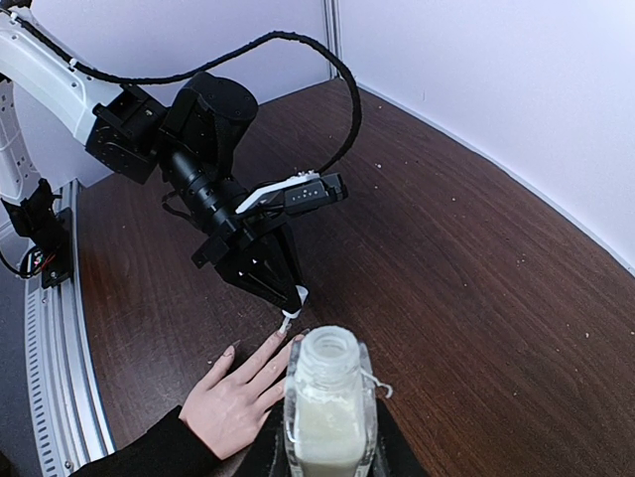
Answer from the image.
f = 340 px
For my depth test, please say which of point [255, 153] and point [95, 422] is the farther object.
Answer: Point [255, 153].
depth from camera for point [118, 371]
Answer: 34.5 centimeters.
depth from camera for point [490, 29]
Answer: 43.3 centimeters.
